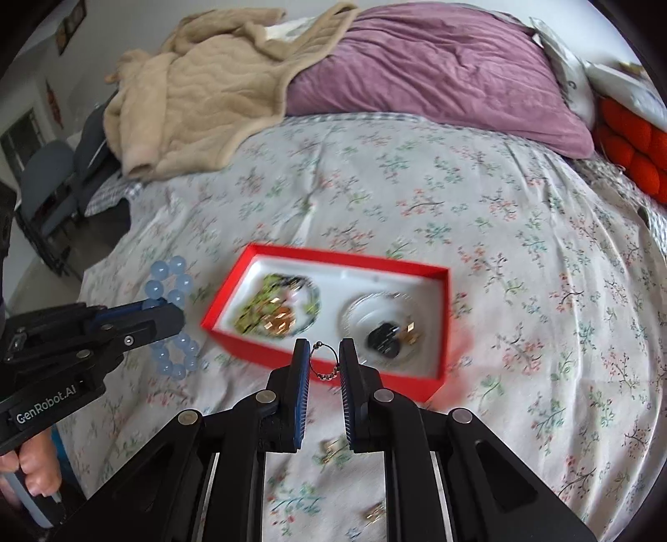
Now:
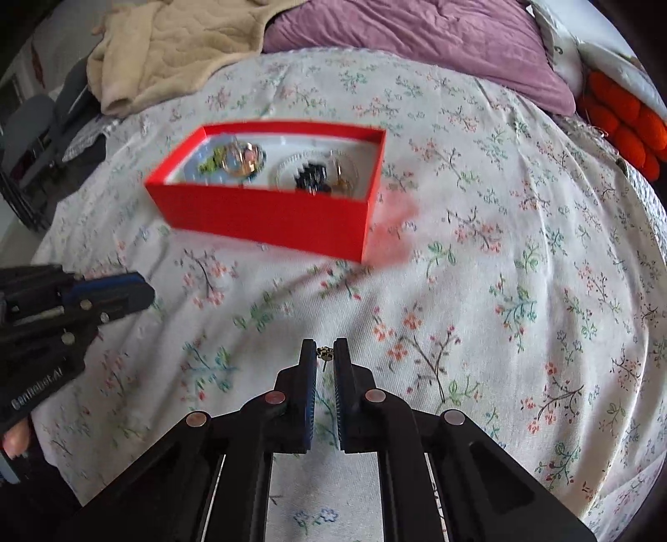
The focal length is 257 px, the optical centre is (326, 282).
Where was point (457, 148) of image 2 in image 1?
[502, 251]
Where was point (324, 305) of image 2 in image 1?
hidden
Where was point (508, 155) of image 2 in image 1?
[547, 245]
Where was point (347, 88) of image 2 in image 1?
[388, 177]
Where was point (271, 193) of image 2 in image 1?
hidden
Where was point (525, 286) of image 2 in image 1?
[558, 397]
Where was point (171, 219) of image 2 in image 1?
[233, 353]
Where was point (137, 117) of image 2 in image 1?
[162, 189]
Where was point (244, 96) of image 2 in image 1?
[278, 181]
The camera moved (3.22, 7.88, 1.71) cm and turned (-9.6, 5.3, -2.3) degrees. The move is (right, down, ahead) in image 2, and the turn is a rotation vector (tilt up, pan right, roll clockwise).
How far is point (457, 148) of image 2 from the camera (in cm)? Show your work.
In image 1: (502, 251)
Lens distortion: too large to triangulate
Depth ≈ 22.9 cm
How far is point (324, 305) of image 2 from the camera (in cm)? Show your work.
In image 1: hidden, so can't triangulate
Depth ≈ 15.8 cm
